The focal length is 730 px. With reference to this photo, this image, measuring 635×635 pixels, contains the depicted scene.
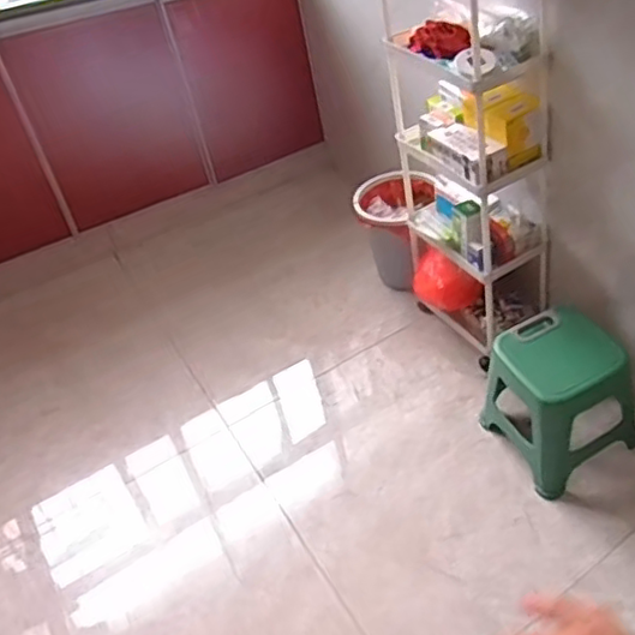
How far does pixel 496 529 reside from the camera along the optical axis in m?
1.494

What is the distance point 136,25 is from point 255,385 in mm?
1108

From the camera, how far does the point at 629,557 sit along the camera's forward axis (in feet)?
4.412

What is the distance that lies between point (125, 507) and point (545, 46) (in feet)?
4.280

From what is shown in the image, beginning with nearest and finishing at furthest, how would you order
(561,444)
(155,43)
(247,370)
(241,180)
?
(561,444), (247,370), (155,43), (241,180)

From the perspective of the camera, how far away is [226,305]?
7.271 ft

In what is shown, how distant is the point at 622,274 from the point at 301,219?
114.3 cm

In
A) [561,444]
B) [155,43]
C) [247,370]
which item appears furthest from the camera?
[155,43]

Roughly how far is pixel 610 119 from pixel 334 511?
1011 mm

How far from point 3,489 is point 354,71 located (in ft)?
5.029

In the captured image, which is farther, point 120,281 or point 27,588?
point 120,281

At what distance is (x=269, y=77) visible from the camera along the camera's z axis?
8.314ft

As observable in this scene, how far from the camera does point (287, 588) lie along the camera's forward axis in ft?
5.052

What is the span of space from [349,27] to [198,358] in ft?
3.796

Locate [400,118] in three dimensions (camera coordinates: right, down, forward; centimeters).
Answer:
(19.7, -47.1, 166.3)

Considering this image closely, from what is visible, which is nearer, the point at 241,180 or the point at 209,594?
the point at 209,594

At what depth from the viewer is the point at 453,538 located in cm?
151.1

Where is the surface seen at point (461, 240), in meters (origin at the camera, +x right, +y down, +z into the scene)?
(0.342, -0.182, 1.671)

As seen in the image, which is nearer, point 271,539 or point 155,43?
point 271,539

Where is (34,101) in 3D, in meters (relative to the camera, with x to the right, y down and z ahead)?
(-0.750, -0.610, 2.162)

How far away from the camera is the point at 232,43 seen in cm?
247.2

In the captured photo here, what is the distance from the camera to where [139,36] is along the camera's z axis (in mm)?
2196

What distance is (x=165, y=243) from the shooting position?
2.537m
